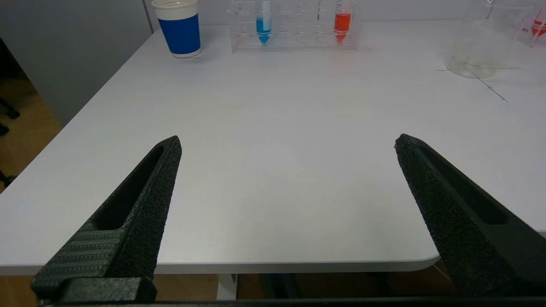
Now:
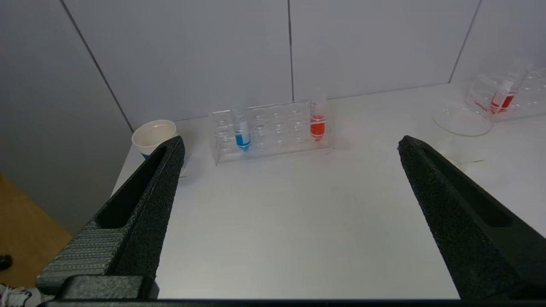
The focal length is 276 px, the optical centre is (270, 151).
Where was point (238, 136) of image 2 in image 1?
[259, 20]
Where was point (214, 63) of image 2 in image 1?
out of view
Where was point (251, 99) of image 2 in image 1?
[276, 11]
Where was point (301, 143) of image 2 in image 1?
[322, 43]
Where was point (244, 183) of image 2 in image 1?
[259, 62]
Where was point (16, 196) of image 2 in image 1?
[32, 128]
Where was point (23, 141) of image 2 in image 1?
[45, 29]
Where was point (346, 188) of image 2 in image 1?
[365, 72]
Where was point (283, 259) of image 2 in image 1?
[291, 110]
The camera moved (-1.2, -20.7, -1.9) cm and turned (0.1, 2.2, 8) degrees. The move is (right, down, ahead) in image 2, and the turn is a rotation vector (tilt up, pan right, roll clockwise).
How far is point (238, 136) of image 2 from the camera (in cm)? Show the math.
In image 1: (259, 20)
Lens distortion: small
With the camera's turn undone = (259, 20) rotated by (-0.1, -2.2, -8) degrees = (230, 24)
Shift in y = 24 − 136 = -112 px
Pixels from centre = 24 − 151 = -127 px
Depth = (focal length × move down − pixels from centre × move ahead) / shift = (276 × (-20.7) − (-127) × (-1.9)) / (-112) = (-5713.2 − 241.3) / (-112) = -5954.5 / (-112) = 53.2 cm
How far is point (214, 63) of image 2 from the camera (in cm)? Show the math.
In image 1: out of view, so can't triangulate
Estimated depth ≈ 60.4 cm
